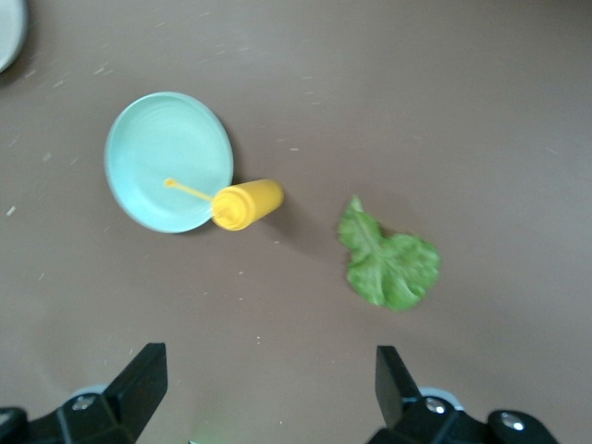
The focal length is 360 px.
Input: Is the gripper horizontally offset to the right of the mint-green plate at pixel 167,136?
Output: Yes.
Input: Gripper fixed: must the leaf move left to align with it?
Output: Yes.
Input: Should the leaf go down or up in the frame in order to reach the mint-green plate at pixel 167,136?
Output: up
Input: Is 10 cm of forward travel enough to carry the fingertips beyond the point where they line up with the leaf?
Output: No.
